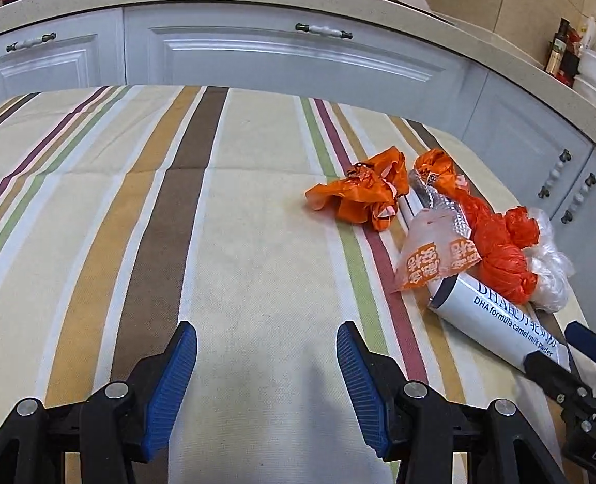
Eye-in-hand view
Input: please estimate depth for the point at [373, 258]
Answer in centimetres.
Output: 20.5
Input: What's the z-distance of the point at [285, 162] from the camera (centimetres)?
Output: 26.8
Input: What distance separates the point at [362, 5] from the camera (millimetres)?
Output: 498
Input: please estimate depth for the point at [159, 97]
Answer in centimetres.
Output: 34.0
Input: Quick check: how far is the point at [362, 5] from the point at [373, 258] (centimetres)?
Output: 57.0
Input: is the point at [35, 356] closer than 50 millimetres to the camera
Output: No.
